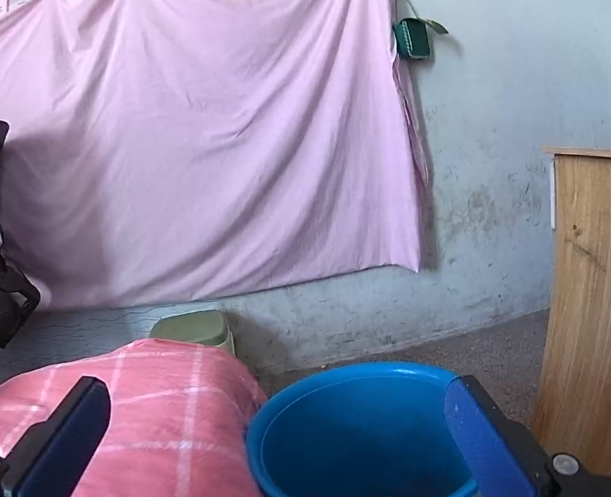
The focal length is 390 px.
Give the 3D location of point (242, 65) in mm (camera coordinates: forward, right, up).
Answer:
(1052, -175, 539)

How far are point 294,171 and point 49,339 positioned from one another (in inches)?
40.08

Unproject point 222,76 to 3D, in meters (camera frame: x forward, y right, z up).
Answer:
(1.052, -0.234, 0.506)

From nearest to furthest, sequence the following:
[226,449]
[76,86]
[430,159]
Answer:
1. [226,449]
2. [76,86]
3. [430,159]

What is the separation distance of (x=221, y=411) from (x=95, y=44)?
3.749 feet

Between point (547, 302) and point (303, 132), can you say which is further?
point (547, 302)

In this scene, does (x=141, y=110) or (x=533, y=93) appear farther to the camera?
(x=533, y=93)

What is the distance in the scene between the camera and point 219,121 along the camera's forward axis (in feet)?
3.518

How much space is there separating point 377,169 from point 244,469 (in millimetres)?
1014

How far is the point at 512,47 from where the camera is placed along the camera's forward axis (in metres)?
1.180

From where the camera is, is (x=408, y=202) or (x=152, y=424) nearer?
(x=152, y=424)

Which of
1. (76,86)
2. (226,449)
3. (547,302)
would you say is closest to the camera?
(226,449)

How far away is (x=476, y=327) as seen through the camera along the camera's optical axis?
1.384 metres

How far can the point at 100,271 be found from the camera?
3.561 feet

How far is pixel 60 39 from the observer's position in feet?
3.037

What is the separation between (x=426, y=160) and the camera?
3.995 ft

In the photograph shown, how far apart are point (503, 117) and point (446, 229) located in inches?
18.64

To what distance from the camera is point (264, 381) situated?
1.253 meters

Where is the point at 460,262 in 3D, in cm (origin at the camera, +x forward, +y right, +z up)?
(131.2, 55.1, -4.3)

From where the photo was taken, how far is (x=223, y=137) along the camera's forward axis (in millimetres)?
1078

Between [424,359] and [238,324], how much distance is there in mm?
642

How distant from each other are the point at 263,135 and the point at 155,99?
1.115 ft

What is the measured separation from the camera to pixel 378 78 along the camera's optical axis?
3.531ft
